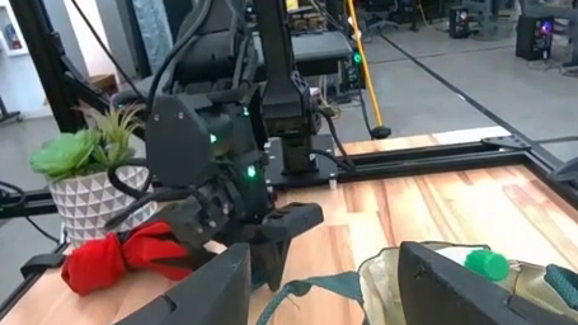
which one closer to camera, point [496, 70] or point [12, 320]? point [12, 320]
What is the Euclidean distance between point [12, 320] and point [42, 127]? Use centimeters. 536 cm
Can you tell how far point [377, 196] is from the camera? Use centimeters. 63 cm
